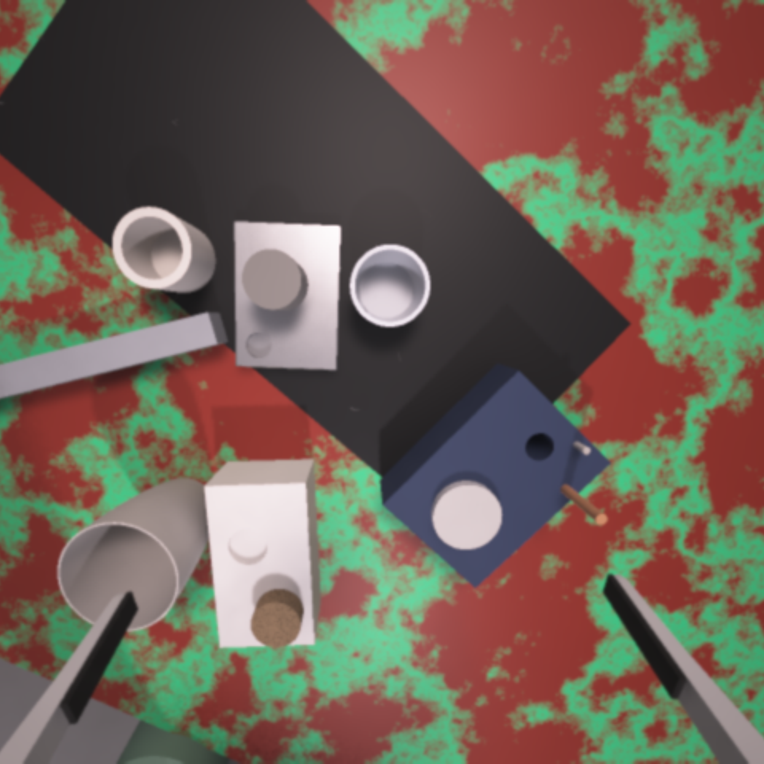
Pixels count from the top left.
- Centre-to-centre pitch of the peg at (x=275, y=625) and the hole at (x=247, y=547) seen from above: 50 millimetres
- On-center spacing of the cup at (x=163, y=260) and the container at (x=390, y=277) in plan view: 142 millimetres
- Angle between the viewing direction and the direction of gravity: 9°
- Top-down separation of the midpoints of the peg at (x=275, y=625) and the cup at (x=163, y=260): 243 millimetres
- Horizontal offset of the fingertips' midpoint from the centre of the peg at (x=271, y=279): 101 millimetres
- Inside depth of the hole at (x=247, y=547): 4 millimetres
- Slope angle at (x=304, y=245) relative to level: 0°
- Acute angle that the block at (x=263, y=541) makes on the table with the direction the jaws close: 90°
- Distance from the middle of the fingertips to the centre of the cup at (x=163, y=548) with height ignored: 158 millimetres
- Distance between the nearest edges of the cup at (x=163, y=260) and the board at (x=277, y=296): 16 millimetres
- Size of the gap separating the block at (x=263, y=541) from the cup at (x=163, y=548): 4 millimetres
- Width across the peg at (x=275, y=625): 32 millimetres
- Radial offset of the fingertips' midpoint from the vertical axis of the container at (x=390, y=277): 83 millimetres
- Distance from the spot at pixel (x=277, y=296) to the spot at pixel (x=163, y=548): 203 millimetres
